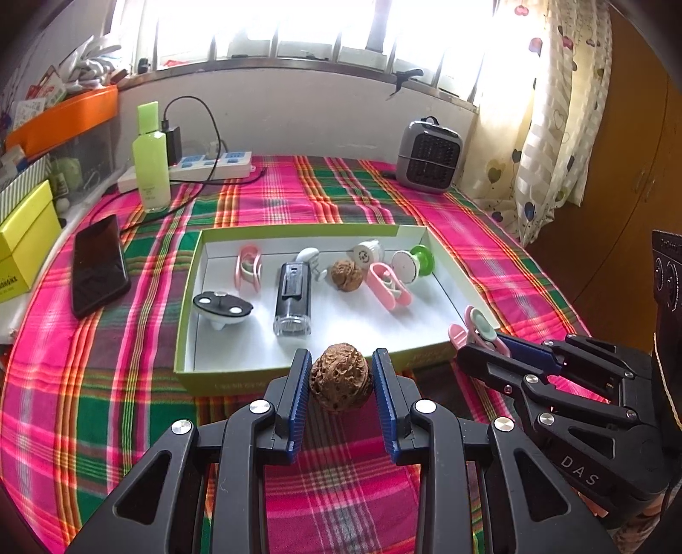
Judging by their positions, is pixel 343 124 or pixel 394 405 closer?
pixel 394 405

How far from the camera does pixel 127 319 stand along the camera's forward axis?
0.571ft

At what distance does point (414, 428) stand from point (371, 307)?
0.163 m

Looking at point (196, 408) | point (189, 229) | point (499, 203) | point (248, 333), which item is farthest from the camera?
point (499, 203)

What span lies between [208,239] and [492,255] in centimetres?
37.7

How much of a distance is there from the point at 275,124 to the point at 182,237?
40.6cm

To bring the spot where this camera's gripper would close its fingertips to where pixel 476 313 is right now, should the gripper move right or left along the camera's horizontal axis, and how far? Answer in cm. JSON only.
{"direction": "right", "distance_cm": 7.9}

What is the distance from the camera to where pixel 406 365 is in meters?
0.180

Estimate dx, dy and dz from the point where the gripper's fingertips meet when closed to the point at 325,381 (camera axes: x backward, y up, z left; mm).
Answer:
(31, -2, 6)

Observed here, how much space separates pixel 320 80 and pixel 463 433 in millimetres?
652

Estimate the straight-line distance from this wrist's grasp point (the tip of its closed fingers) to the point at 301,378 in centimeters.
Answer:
3.7

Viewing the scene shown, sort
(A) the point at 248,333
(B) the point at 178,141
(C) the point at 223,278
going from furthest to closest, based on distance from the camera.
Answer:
1. (B) the point at 178,141
2. (C) the point at 223,278
3. (A) the point at 248,333

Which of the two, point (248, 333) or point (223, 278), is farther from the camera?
point (223, 278)

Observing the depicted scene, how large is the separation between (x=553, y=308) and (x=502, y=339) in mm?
249

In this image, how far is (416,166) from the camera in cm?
42.2

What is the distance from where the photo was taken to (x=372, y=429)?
15.7 centimetres

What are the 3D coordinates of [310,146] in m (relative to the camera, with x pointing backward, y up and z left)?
(-0.567, 0.347, 0.074)

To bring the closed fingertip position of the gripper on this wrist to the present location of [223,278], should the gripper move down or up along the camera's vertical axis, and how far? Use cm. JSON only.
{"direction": "up", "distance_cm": 4.5}

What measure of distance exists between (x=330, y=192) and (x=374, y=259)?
190 mm

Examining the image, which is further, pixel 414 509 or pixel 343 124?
pixel 343 124

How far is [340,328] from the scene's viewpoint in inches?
8.31

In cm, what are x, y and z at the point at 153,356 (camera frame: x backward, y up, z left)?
(-15.9, -5.1, 14.3)

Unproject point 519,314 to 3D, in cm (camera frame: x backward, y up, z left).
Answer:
(-26.2, -3.0, -21.5)

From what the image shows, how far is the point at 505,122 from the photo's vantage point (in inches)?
20.07

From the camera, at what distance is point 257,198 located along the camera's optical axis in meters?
0.330

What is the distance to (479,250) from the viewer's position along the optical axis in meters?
0.345

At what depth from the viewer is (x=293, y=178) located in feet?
1.343
